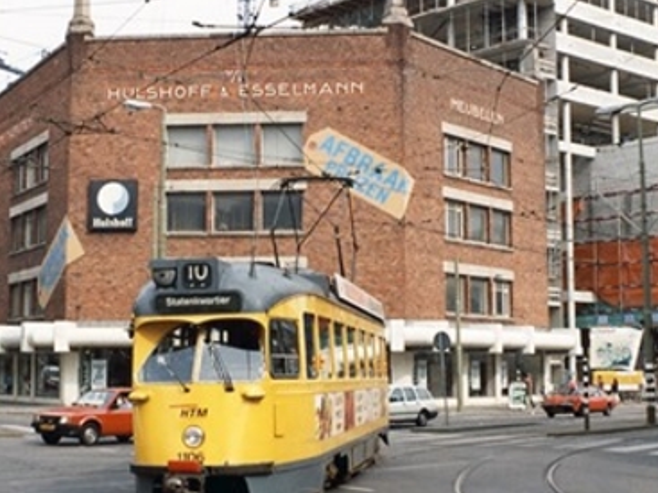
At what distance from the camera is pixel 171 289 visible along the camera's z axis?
42.2 ft

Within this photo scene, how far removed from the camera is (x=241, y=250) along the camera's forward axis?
46.9 metres

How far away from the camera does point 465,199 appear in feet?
166

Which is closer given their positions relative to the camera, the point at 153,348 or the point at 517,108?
the point at 153,348

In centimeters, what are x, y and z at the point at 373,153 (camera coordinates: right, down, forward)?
(192, -400, 4706)

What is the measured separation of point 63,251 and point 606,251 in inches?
1577

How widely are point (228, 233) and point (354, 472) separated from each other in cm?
2994

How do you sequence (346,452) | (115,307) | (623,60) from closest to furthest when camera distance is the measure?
(346,452), (115,307), (623,60)

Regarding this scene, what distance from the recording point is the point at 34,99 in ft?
171

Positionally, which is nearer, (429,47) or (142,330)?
(142,330)

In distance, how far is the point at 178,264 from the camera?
1293 centimetres

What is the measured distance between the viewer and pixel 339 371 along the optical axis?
15548 millimetres

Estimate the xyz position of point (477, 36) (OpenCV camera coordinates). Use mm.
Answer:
(9873, -13935, 73066)

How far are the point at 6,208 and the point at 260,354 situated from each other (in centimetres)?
4628

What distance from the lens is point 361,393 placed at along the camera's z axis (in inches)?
684

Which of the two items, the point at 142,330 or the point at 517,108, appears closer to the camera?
the point at 142,330

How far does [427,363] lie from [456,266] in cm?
524

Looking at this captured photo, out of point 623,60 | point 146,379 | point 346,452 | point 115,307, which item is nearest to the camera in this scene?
point 146,379

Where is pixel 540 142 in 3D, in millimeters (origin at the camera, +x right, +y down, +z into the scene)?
(10743, -5287, 56060)

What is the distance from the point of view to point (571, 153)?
72517mm

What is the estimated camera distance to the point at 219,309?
12.7 metres

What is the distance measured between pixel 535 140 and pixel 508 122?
2.55 metres

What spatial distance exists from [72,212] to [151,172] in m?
4.03
